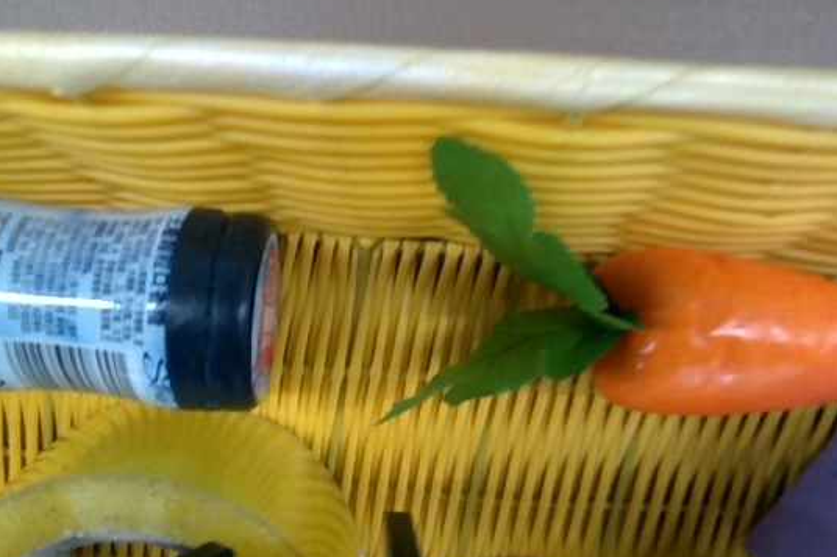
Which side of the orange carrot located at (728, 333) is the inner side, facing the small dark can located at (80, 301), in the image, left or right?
Left

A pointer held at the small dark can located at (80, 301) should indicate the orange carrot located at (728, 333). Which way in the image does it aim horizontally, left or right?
Right

